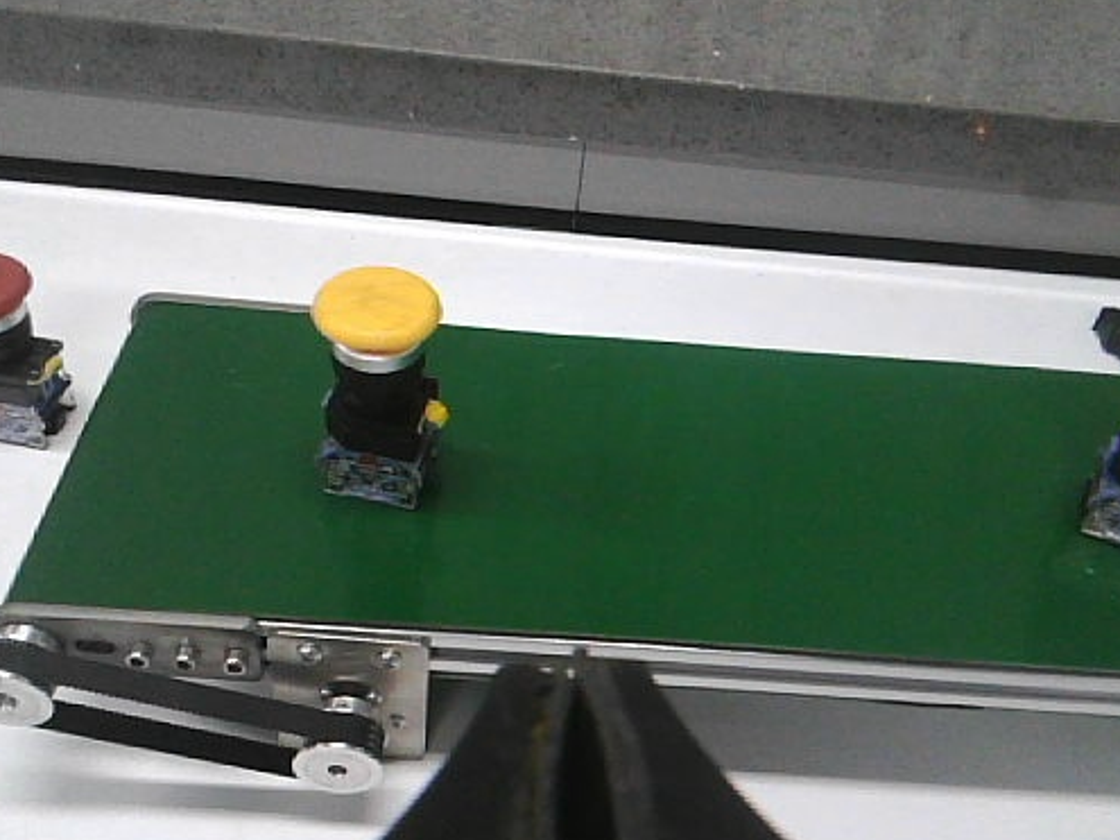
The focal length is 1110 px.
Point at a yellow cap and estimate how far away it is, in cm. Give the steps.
Pixel: (374, 309)
Opposite edges: (313, 311), (440, 311)
Apparent span = 440 - 313 = 127 px
Physical span: about 3.7 cm
Distance from the camera = focal length * physical span / apparent span = 1110 * 3.7 / 127 = 32.3 cm
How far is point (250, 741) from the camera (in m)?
0.345
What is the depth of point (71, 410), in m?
0.481
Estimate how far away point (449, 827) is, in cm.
8.2
